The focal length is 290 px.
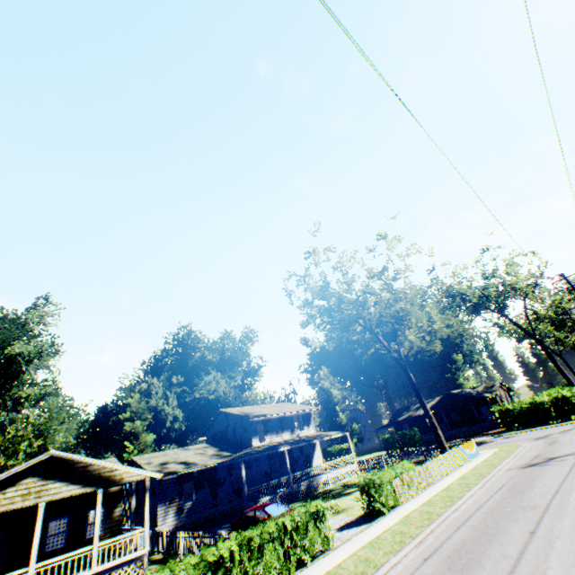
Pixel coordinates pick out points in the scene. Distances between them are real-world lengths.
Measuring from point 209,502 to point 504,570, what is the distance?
24887 millimetres

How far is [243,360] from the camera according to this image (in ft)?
193

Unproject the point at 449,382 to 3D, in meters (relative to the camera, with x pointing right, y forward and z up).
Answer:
(39.84, 70.62, -23.28)

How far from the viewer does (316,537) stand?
12.0 m

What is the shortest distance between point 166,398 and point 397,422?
45.2m

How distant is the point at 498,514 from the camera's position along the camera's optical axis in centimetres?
1180

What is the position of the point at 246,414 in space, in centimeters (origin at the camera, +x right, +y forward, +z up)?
(-463, 3259, -1441)

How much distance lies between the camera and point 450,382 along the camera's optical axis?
7062 centimetres

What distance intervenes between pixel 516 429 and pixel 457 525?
33.3m

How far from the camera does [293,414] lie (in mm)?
36750

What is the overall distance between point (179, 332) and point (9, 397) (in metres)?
25.2

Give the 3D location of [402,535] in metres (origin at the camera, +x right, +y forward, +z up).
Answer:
(4.71, 11.73, -10.14)

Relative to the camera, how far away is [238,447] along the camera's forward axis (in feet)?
103

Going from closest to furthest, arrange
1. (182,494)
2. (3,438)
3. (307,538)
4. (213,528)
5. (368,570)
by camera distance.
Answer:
(368,570) < (307,538) < (213,528) < (182,494) < (3,438)

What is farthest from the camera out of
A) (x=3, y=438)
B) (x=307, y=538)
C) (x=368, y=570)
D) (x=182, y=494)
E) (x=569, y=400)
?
(x=3, y=438)

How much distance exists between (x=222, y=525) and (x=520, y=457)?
23506 millimetres

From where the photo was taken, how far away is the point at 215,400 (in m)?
45.0

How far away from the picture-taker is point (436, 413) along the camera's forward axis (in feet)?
178

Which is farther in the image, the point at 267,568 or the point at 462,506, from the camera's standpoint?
the point at 462,506

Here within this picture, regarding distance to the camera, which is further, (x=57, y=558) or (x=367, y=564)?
(x=57, y=558)

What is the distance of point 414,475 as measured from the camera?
60.1 feet

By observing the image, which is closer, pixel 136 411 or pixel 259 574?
pixel 259 574

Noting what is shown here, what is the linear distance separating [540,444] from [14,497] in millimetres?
35622
